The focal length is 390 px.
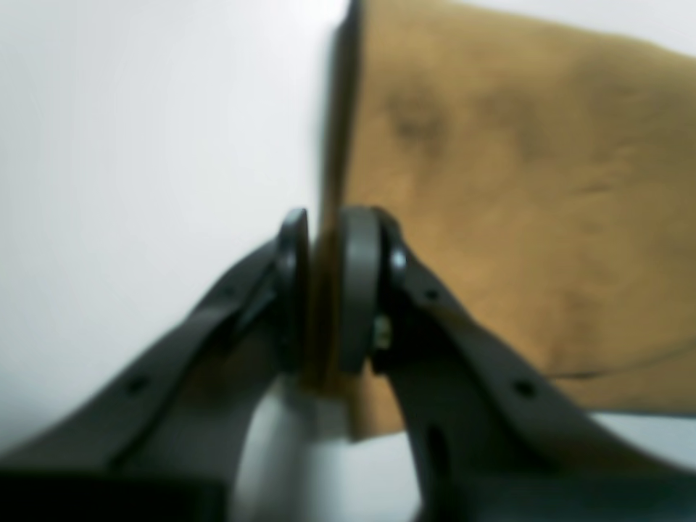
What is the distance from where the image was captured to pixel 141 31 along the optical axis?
0.397ft

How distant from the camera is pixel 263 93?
13.2cm

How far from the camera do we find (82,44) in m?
0.117

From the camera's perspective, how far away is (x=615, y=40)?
0.142 metres

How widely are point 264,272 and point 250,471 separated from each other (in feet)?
0.329

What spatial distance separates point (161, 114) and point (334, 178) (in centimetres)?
6.0

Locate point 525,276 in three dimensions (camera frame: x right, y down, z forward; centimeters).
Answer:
(6.7, 0.6, 15.3)

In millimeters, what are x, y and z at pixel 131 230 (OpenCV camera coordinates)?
(-74, -10, 131)

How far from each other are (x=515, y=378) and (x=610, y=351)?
0.127 meters

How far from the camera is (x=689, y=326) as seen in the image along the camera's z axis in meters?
0.171

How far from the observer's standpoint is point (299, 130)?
0.135 meters

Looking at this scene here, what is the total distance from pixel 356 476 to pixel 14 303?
142mm

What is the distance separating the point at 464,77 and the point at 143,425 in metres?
0.132

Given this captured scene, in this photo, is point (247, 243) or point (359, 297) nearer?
point (359, 297)

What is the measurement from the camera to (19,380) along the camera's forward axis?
130mm

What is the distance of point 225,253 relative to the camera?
138 millimetres

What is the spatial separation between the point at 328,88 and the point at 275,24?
0.087 ft

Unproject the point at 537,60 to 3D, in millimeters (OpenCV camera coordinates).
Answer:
(64, -68, 136)

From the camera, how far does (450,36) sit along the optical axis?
12.8 centimetres

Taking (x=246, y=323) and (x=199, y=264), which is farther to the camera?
(x=199, y=264)

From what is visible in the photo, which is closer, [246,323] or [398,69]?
[246,323]
